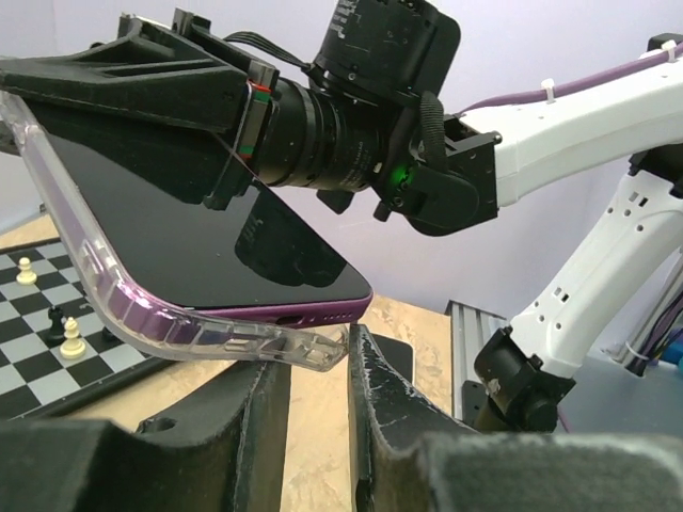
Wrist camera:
how far left-right is the translucent phone case seen at (170,331) relative to the hand
Options: 0.027 m to the left | 0.027 m to the right
=> 0.027 m to the left
